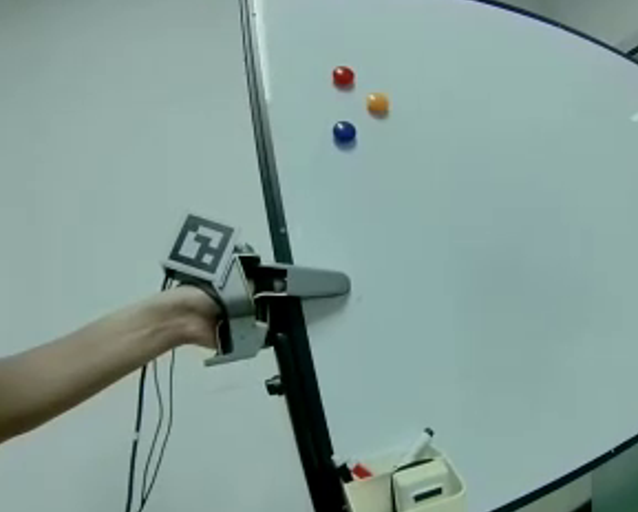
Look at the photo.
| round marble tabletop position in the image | Not found |
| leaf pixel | Not in frame |
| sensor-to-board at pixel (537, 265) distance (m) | 0.405 |
